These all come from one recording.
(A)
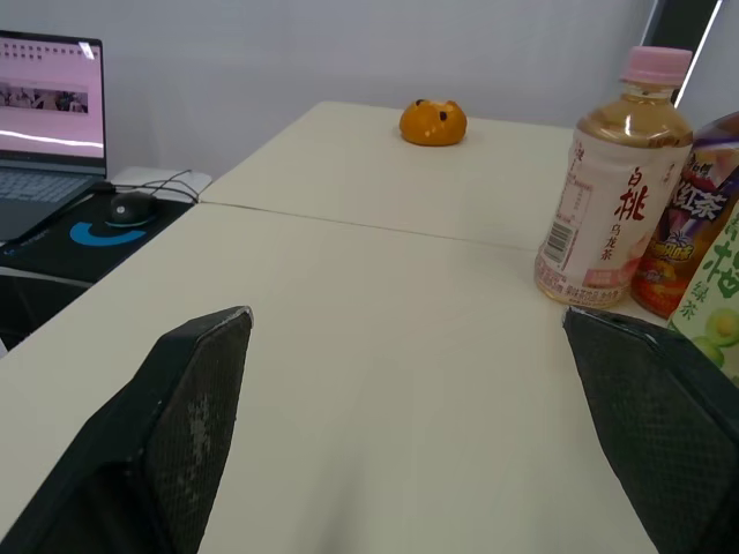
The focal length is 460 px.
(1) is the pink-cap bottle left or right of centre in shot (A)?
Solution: right
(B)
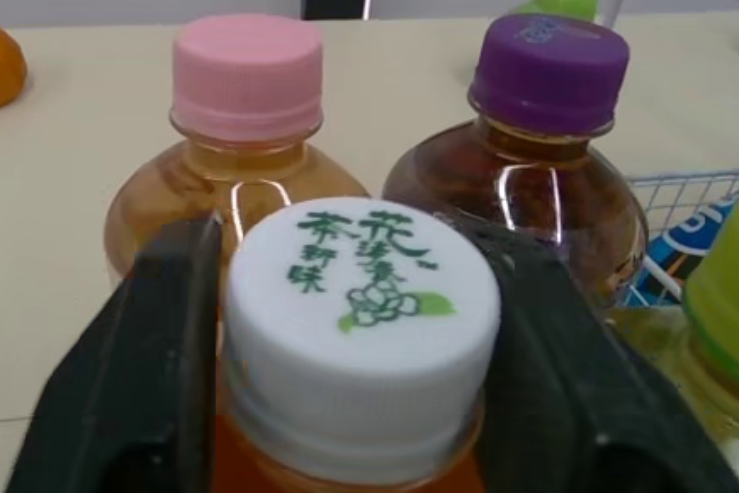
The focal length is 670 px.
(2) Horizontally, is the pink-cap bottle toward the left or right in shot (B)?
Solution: left
